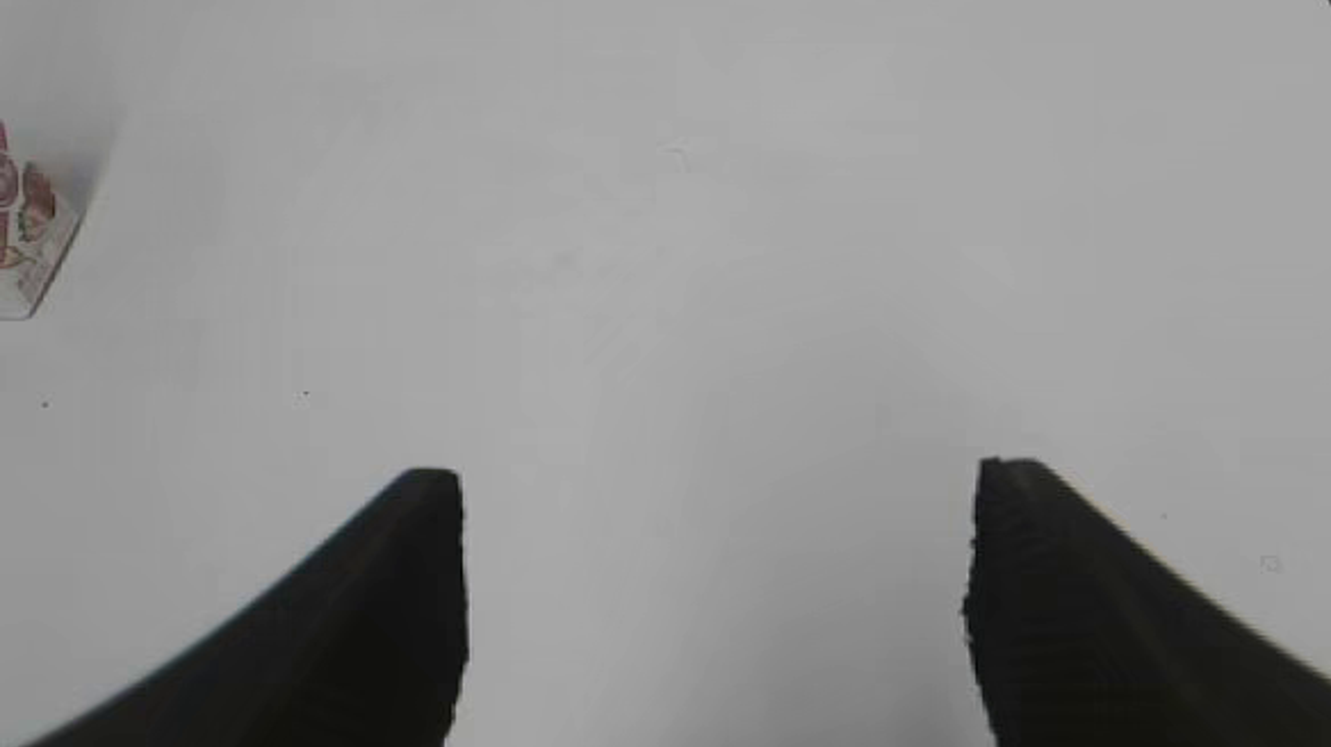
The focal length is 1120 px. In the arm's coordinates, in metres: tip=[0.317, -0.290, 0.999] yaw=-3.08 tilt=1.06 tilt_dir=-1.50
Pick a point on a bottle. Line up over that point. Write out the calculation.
Bottle: at (26, 228)
Where the gripper would land: below the image
Error right in the image: about -0.256 m
Error up in the image: about 0.229 m
Image right, in the arm's axes = (cos(yaw), sin(yaw)) = (cos(-3.08), sin(-3.08)) = (-0.998, -0.062)
Image up, in the arm's axes = (-sin(yaw), cos(yaw)) = (0.062, -0.998)
Move = error right * image right + error up * image up = -0.256 * (-0.998, -0.062) + 0.229 * (0.062, -0.998) = (0.270, -0.213) m
New position = tip + move = (0.317, -0.290) + (0.270, -0.213) = (0.587, -0.503) m
Length of the move = sqrt(0.270^2 + (-0.213)^2) = 0.344 m
Lined up to begin with (within 0.02 m)? 0.344 >= 0.02, so no
